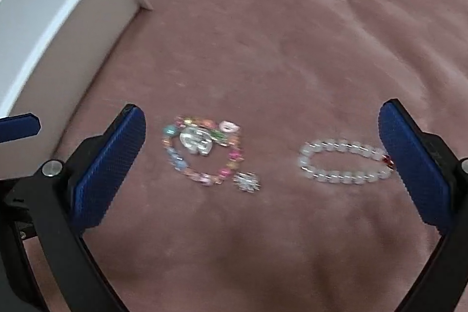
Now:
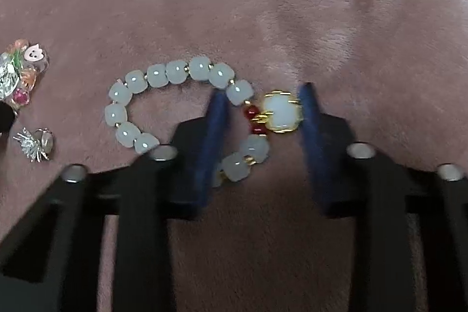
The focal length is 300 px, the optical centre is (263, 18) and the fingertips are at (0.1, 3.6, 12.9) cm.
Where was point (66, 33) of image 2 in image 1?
[259, 109]
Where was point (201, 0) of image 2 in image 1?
[355, 102]
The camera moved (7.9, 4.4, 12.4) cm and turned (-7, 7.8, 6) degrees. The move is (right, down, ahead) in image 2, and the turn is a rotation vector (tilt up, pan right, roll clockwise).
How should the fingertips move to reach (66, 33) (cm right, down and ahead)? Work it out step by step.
Match in image 1: (259, 109)
Lens distortion: too large to triangulate
Depth by eye ≈ 14.1 cm
Right of the camera ≈ -11.0 cm
Down from the camera ≈ 0.8 cm
Offset = (right, down, depth) − fingertips = (-11.0, 0.8, 14.1) − (0.1, 3.6, 12.9) = (-11.1, -2.8, 1.2) cm
Between the fingers? no
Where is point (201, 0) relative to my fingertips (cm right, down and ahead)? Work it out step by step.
Match in image 1: (355, 102)
Lens distortion: too large to triangulate
Depth by eye ≈ 13.8 cm
Right of the camera = (x − centre x) × depth ÷ focal length = (201 − 263) × 13.8 ÷ 300 = -2.9 cm
Down from the camera = (y − centre y) × depth ÷ focal length = (0 − 18) × 13.8 ÷ 300 = -0.8 cm
Offset = (right, down, depth) − fingertips = (-2.9, -0.8, 13.8) − (0.1, 3.6, 12.9) = (-3.0, -4.4, 0.9) cm
Between the fingers? no
